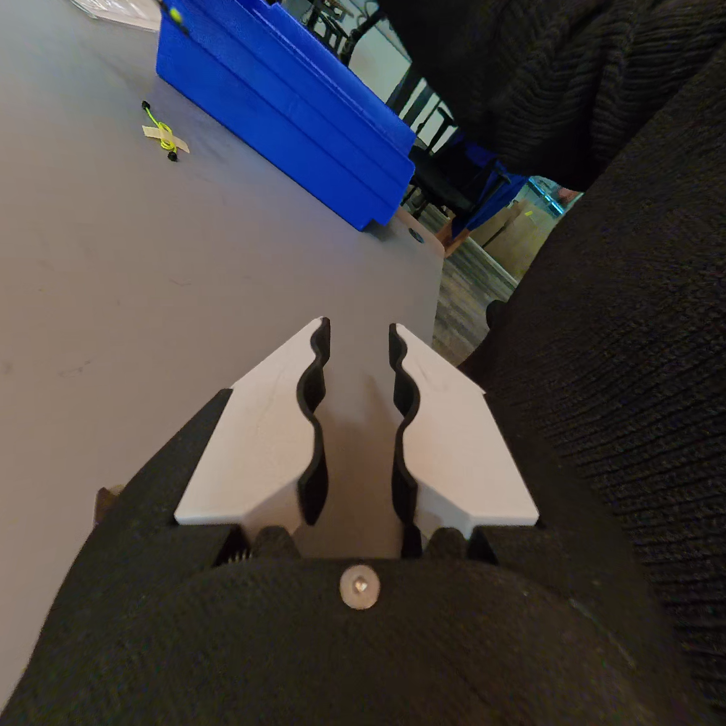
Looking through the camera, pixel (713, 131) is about 17 cm away.
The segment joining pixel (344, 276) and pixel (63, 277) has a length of 22 cm.
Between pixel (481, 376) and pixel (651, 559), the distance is 16 cm.
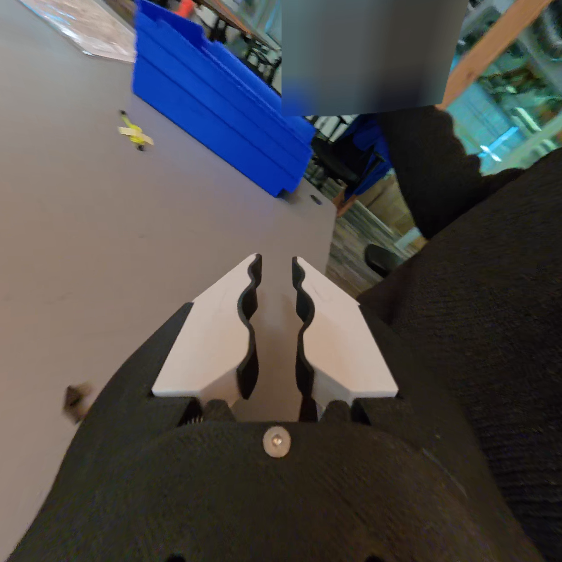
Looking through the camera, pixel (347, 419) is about 6 cm away.
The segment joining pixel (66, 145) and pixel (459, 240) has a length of 40 cm.
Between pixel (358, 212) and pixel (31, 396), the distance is 404 cm.
